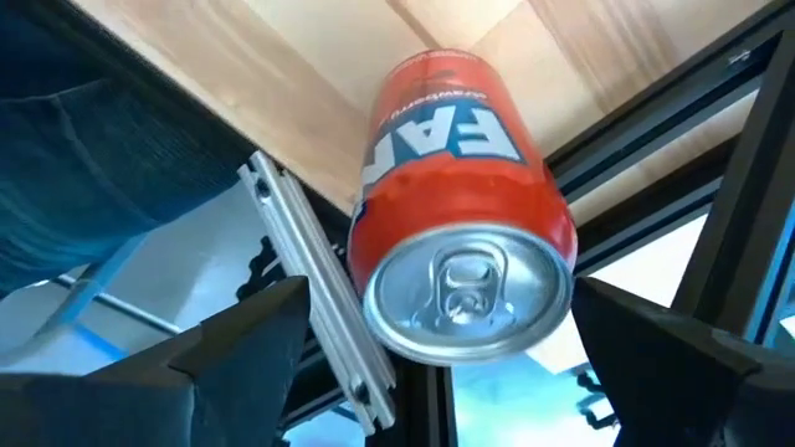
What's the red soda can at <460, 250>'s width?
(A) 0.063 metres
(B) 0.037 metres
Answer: A
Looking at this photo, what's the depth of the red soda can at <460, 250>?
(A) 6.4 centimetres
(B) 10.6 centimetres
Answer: B
